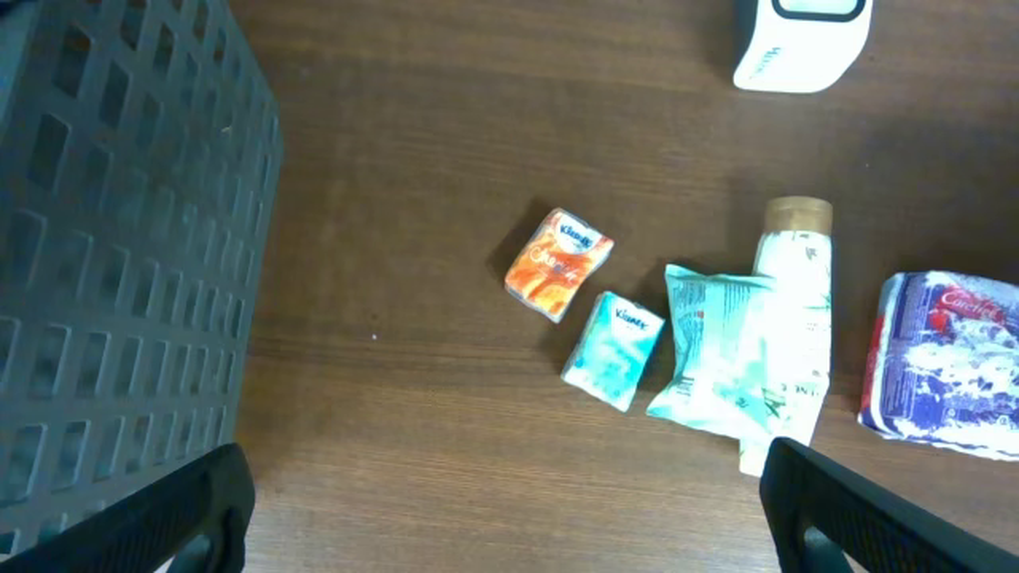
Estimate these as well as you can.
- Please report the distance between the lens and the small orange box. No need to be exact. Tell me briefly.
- From the lens, the small orange box is about 40 cm away.
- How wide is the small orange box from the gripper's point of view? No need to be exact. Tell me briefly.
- Edge to edge, the small orange box spans 5 cm.
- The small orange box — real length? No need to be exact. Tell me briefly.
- The span of the small orange box along its longest direction is 8 cm.
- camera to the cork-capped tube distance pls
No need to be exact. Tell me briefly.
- The cork-capped tube sits 39 cm from the camera.
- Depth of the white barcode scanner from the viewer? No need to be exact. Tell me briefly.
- The depth of the white barcode scanner is 40 cm.
